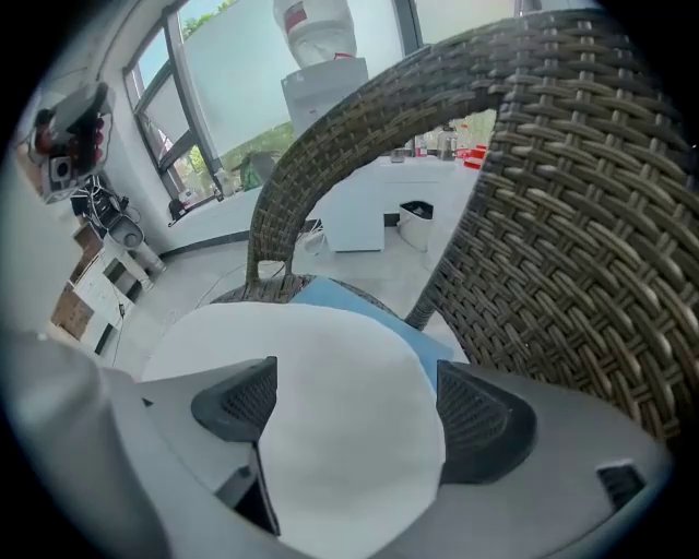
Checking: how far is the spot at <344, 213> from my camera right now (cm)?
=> Roughly 72.4 cm from the viewpoint.
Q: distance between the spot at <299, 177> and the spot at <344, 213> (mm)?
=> I get 567 mm.
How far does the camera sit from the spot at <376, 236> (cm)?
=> It's 80.4 cm away.
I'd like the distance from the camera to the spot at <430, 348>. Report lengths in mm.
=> Close to 165 mm.
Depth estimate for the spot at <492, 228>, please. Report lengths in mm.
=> I'd say 83 mm.
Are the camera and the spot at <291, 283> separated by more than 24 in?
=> no
